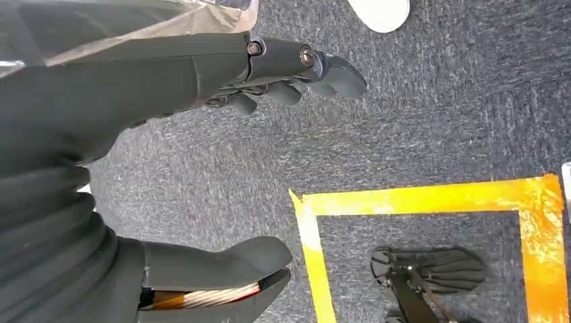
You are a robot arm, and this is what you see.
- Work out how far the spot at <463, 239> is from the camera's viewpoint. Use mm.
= 602
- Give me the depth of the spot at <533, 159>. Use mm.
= 517
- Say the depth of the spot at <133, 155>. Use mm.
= 1193
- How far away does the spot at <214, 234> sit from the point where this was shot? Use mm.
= 1022
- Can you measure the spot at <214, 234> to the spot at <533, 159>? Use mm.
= 910
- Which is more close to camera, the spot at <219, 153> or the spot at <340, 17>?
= spot at <340, 17>
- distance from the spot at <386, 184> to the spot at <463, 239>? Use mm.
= 194
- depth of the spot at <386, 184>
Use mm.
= 664
